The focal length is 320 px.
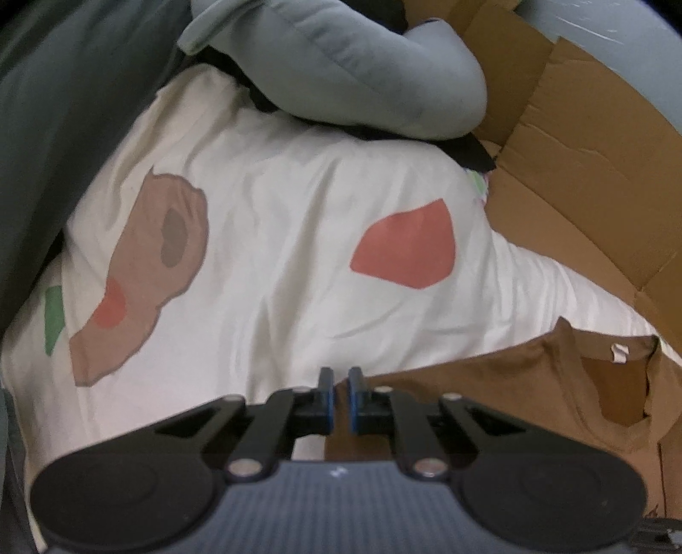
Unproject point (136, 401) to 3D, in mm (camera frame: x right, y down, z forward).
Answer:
(-116, 61, 146)

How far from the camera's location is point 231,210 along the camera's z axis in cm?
16.9

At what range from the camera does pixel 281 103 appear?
18.6cm

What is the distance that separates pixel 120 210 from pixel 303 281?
13.9 cm

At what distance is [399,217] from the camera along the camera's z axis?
0.182 m

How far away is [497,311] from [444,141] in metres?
0.149

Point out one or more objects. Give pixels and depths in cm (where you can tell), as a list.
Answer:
- dark grey blanket (64, 107)
- long grey-blue pillow (362, 64): 14.6 cm
- white patterned sheet (277, 192): 17.1 cm

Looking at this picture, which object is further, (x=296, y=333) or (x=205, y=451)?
(x=296, y=333)

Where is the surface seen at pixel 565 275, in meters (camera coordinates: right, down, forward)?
(0.220, -0.020, 0.247)

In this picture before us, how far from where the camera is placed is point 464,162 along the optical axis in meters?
0.254

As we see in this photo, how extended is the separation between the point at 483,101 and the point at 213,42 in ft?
0.739

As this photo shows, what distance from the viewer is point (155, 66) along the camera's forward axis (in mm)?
152

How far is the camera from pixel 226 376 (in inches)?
5.94

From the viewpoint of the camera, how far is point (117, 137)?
160 millimetres

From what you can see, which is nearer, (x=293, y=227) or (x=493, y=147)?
(x=293, y=227)

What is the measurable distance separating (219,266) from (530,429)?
16.3cm

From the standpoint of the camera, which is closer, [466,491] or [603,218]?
[466,491]

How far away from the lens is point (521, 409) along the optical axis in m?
0.172
